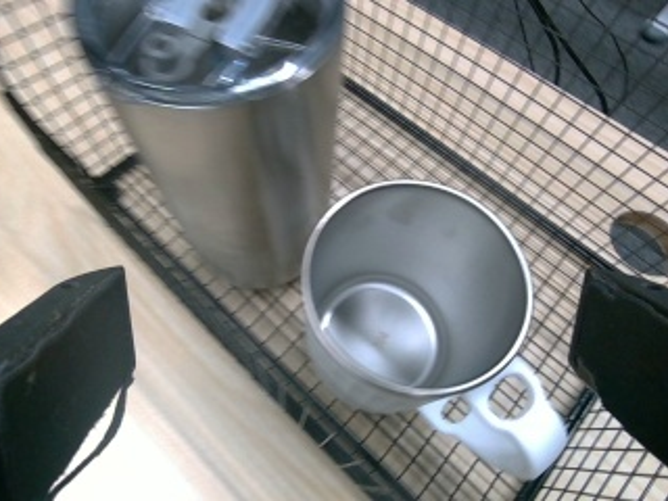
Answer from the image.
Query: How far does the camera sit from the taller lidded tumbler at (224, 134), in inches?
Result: About 5.4 in.
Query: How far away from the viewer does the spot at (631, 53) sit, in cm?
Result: About 134.7 cm.
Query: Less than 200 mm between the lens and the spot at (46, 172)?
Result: Nope.
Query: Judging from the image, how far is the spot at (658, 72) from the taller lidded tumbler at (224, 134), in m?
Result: About 1.587 m.
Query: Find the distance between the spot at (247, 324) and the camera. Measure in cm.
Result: About 27.4 cm.
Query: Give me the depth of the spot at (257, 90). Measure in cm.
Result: About 12.7 cm.
